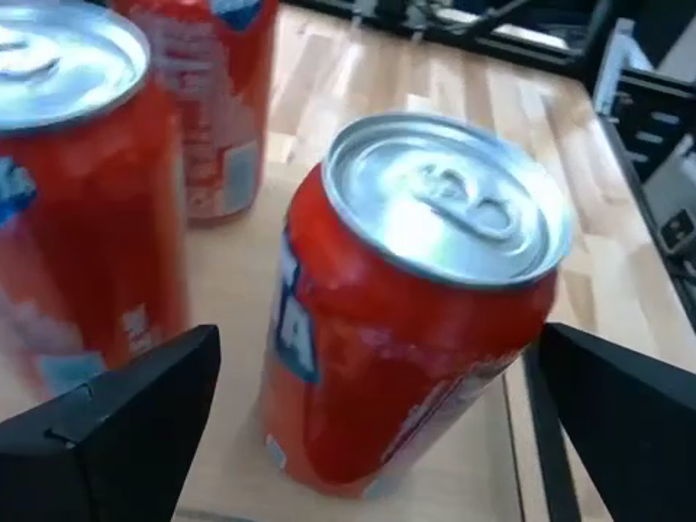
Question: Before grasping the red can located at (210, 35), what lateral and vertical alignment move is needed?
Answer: You'd go 5.7 centimetres to the left and 7.6 centimetres up.

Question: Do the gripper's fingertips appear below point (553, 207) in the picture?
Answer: Yes.

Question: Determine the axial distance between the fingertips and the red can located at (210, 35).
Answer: Roughly 8.9 centimetres.

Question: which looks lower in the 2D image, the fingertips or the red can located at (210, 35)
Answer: In the 2D image, the fingertips appear lower than the red can located at (210, 35).

